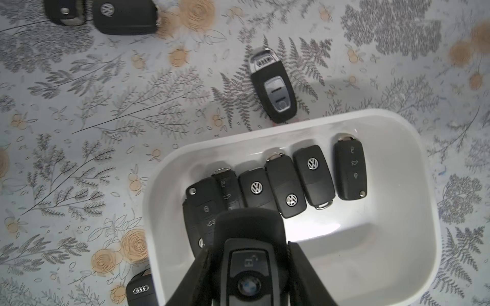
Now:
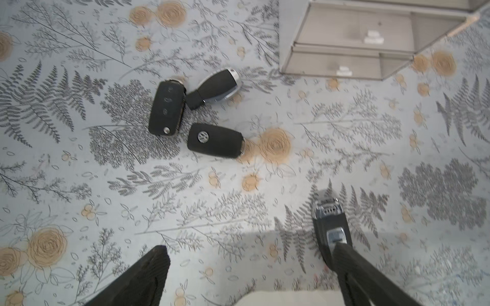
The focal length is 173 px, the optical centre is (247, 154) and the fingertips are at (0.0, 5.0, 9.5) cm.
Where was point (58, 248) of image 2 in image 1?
[1, 162]
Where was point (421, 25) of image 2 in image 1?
out of view
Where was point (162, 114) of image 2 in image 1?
out of view
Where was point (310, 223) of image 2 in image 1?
[250, 85]
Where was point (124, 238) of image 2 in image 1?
[63, 139]
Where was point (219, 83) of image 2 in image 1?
out of view
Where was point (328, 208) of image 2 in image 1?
[262, 59]
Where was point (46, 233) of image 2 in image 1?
out of view
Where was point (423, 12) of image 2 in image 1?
out of view
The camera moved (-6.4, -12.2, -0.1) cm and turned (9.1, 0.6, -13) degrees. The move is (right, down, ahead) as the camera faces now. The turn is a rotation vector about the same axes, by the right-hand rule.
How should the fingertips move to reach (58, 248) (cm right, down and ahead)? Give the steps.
In image 1: (1, 162)
Lens distortion: small
Without the rotation = (1, 162) rotated by (-9.1, -0.6, 13) degrees = (-2, 133)
Shift in y = 133 - 248 = -115 px
Pixels from centre = 133 - 154 = -21 px
Depth = (focal length * move down - pixels from centre * move ahead) / shift = (173 * (-12.2) - (-21) * (-0.1)) / (-115) = (-2110.6 - 2.1) / (-115) = -2112.7 / (-115) = 18.4 cm
Right of the camera ~ -20.3 cm
Down from the camera ~ 9.5 cm
From the fingertips = (right, down, depth) - fingertips = (-20.3, 9.5, 18.4) - (0.0, 5.0, 9.5) = (-20.3, 4.5, 8.9) cm
Between the fingers? no
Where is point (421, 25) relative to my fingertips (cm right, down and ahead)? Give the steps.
In image 1: out of view, so can't triangulate
Depth ~ 17.0 cm
Right of the camera ~ 17.2 cm
Down from the camera ~ -12.0 cm
From the fingertips = (right, down, depth) - fingertips = (17.2, -12.0, 17.0) - (0.0, 5.0, 9.5) = (17.2, -17.0, 7.5) cm
Between the fingers? no
